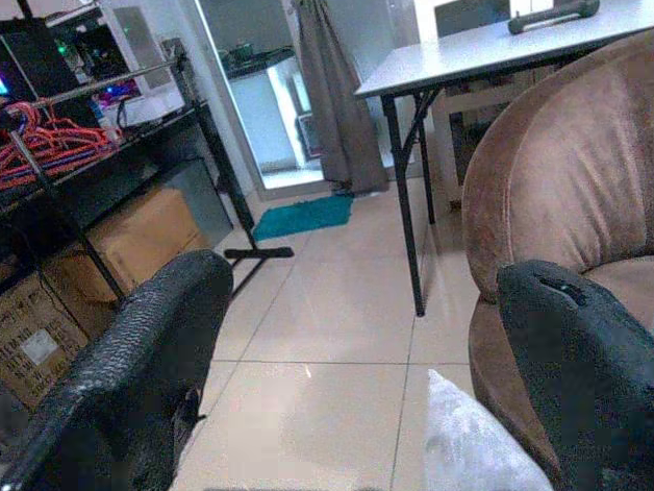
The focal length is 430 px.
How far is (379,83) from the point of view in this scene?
1.02m

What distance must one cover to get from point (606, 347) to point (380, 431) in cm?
106.9

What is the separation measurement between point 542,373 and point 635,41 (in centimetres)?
91.3

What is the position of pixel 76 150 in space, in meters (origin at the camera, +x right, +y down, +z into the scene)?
(-0.689, -0.261, 1.173)

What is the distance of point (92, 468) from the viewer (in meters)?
0.06

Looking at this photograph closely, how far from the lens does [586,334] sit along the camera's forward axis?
69 millimetres

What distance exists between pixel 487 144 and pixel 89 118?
1.23 m

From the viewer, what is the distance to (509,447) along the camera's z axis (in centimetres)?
54.7

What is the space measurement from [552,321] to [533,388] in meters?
0.02

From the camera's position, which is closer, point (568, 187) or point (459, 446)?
point (459, 446)

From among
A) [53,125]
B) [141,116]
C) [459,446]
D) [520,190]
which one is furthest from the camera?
[141,116]

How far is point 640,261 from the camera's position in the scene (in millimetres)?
753

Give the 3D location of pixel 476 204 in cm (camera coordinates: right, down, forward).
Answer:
(25.1, -6.8, 70.7)

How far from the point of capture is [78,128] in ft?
3.81

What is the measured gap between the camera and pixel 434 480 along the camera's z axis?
0.61 metres

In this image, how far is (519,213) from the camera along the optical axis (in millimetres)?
679

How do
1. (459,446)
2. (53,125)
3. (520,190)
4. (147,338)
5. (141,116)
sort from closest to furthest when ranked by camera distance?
(147,338)
(459,446)
(520,190)
(53,125)
(141,116)

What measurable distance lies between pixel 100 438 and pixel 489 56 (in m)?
1.07

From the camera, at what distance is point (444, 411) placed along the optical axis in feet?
2.03

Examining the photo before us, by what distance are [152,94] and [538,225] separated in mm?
1479

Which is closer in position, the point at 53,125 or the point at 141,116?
the point at 53,125

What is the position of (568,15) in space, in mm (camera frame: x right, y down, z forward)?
(595, -568, 1032)

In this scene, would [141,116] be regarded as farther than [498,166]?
Yes
